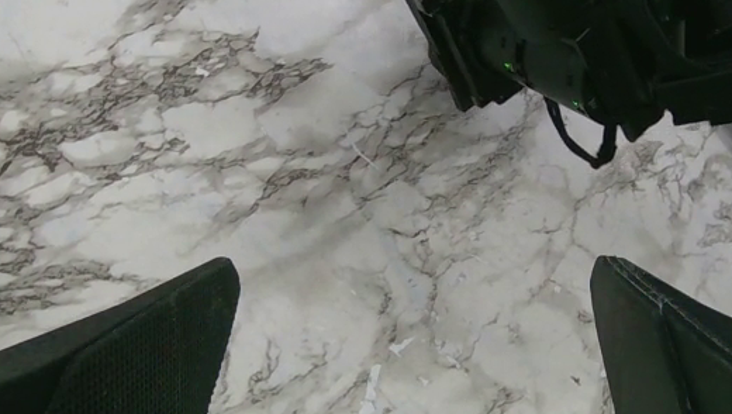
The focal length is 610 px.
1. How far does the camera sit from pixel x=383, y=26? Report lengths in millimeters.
I'd say 484 millimeters.
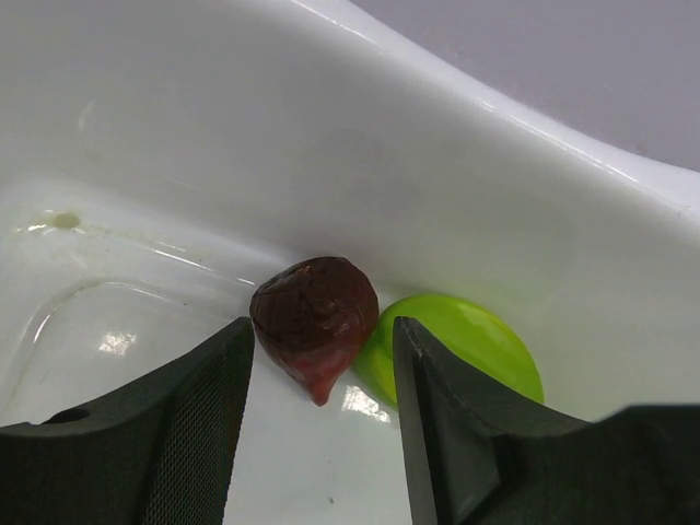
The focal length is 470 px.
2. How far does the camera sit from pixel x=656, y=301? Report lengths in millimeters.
I'd say 156 millimeters.
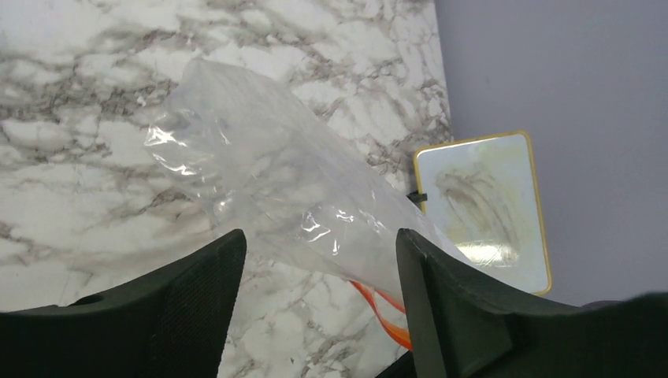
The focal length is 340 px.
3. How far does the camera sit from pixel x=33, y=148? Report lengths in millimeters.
I'd say 259 millimeters.
